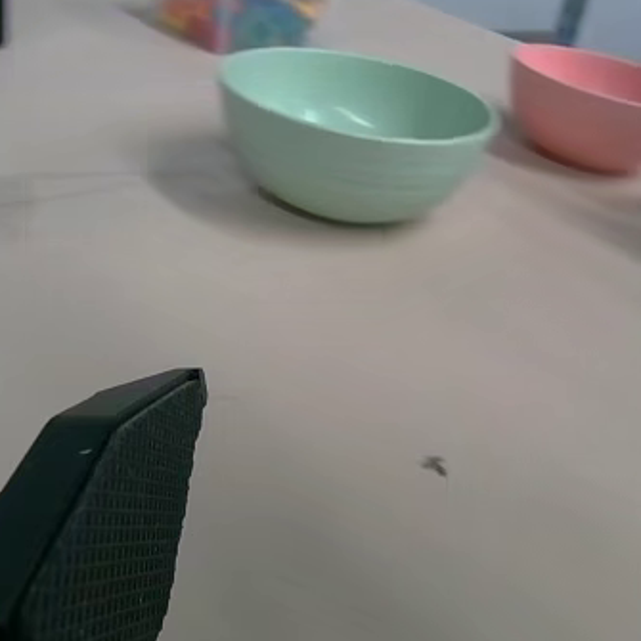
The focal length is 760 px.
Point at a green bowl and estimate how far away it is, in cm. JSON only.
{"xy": [326, 136], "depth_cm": 31.3}
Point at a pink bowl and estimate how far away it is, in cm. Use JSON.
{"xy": [603, 113], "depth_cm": 46.1}
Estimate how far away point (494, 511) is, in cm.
21.8
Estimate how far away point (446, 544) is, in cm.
20.5
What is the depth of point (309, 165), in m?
0.326
